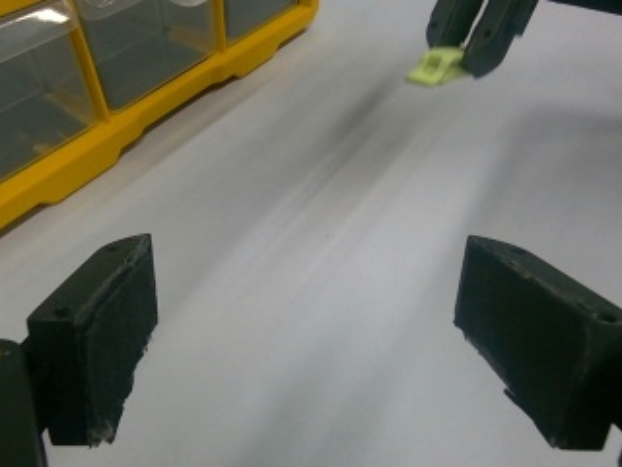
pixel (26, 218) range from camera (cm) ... 25
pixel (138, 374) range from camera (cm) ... 20
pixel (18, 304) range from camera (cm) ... 21
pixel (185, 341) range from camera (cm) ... 21
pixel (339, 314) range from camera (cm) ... 23
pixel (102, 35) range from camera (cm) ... 25
